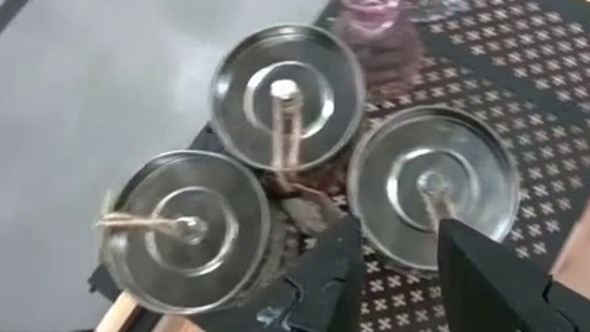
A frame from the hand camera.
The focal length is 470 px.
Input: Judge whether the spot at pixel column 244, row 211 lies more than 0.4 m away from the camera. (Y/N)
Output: N
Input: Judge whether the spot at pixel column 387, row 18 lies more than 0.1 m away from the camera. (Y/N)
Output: Y
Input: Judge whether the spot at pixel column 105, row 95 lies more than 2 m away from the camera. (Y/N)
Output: N
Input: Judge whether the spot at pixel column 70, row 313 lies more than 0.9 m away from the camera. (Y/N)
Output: Y
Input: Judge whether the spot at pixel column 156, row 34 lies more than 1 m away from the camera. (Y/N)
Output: Y
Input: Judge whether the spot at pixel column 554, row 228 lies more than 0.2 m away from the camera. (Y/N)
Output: Y
